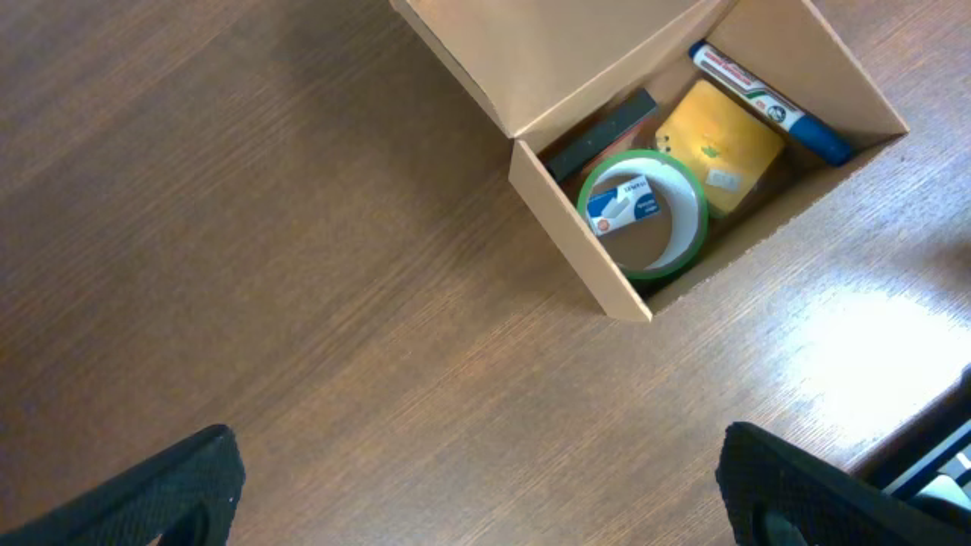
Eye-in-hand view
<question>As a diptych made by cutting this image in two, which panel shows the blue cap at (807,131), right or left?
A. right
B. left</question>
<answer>A.</answer>
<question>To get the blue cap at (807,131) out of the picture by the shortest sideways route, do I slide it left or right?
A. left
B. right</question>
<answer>B.</answer>
